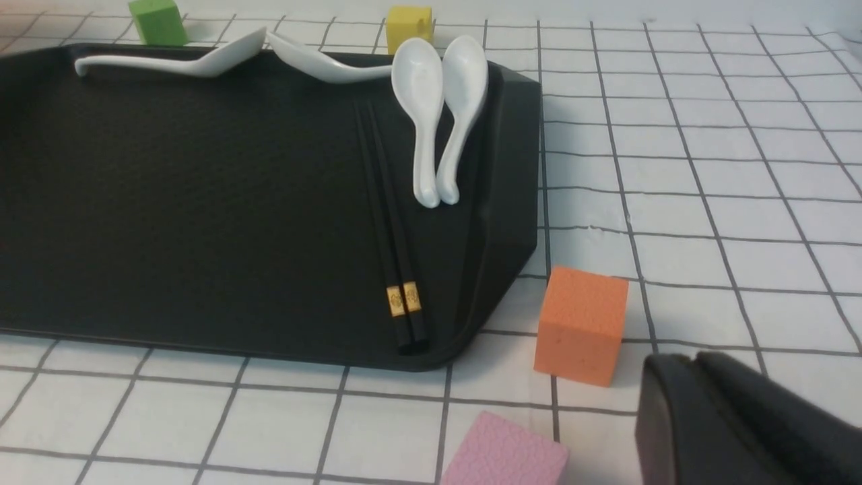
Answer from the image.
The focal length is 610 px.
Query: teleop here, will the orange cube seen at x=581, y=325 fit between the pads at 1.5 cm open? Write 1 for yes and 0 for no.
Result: 0
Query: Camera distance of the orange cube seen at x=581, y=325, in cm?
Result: 26.3
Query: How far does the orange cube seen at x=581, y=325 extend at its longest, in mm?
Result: 50
